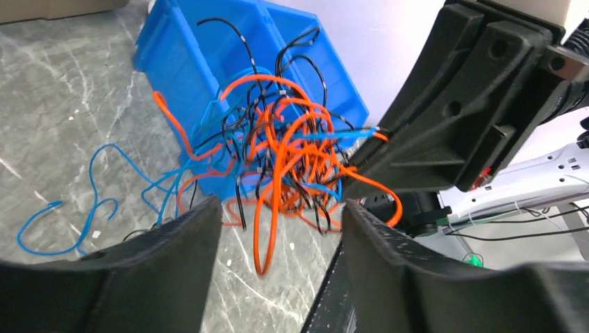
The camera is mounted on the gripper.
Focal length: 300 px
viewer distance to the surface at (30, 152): 26.6 cm
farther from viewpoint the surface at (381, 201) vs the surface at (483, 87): The surface at (381, 201)
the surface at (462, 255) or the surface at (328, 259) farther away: The surface at (462, 255)
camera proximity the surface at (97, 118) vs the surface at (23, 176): The surface at (23, 176)
